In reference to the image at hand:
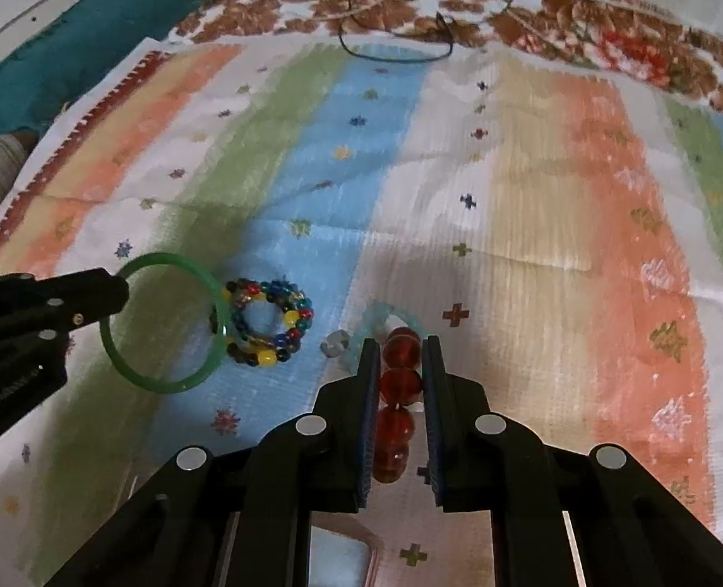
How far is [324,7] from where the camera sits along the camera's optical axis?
1.979ft

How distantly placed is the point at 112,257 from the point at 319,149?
246 millimetres

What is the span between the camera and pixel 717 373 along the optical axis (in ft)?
0.713

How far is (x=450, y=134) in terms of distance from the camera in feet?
1.263

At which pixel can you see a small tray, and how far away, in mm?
(344, 560), 148 mm

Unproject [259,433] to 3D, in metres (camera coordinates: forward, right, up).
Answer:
(0.243, -0.069, -0.094)

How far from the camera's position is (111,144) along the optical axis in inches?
17.64

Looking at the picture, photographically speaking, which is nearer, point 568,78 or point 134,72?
point 568,78

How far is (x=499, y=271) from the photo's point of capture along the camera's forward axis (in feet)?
0.943

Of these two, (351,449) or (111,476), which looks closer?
(351,449)

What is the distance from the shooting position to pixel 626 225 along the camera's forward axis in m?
0.303

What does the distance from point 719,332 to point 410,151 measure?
13.94 inches

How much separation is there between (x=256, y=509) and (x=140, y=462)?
0.791 ft

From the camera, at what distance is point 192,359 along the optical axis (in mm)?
275

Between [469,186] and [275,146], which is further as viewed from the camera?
[275,146]

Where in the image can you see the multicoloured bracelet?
(266,320)

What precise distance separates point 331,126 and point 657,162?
0.397 metres

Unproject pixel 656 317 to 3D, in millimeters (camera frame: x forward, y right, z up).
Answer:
(252, 239, -26)

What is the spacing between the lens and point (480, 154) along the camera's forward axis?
35.9cm
